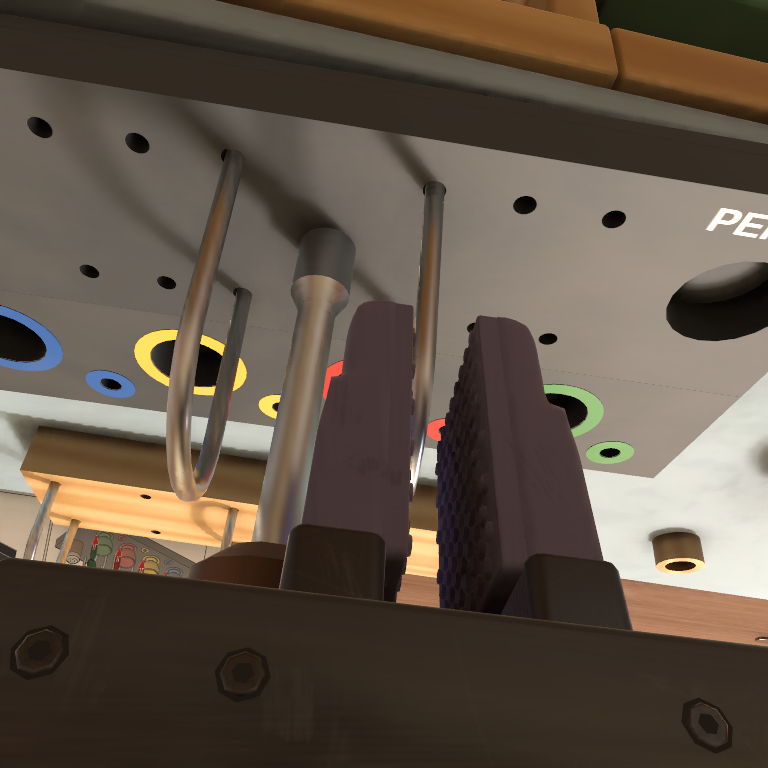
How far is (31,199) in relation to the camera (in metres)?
0.185

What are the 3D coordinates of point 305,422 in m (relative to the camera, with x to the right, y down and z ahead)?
(-0.018, 0.009, 0.154)

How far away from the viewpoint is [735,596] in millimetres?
514

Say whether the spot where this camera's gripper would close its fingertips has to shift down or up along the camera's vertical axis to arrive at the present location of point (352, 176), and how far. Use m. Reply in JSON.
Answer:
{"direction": "up", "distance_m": 0.053}

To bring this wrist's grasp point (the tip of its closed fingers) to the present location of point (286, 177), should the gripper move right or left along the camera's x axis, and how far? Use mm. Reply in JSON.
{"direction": "left", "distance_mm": 34}

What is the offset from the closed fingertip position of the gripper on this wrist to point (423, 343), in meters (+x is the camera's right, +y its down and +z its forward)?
(0.000, -0.009, 0.010)

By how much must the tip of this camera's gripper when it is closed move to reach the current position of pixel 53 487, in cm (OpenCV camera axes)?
(-17.8, 5.3, 20.9)

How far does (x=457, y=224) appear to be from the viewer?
7.09 inches

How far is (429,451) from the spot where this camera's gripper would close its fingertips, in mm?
209

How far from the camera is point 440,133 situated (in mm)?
161

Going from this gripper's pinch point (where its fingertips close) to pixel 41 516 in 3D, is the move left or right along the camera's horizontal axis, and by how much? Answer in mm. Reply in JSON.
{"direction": "left", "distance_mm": 179}

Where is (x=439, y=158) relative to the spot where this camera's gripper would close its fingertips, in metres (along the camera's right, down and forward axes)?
(0.005, -0.056, 0.032)

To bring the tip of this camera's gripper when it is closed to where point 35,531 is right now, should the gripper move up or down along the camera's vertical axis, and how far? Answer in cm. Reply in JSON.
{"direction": "down", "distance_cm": 7.2}

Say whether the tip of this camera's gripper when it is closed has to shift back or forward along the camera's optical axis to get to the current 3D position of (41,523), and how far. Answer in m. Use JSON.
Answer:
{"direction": "forward", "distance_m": 0.199}

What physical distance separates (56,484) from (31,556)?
0.122 ft

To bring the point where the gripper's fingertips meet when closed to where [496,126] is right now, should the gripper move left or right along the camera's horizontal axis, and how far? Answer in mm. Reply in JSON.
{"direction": "right", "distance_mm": 20}

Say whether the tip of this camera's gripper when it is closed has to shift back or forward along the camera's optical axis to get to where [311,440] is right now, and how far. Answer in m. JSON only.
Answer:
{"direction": "forward", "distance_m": 0.022}

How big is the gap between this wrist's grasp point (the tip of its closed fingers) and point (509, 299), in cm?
8.2

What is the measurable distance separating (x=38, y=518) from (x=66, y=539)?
2.07 inches
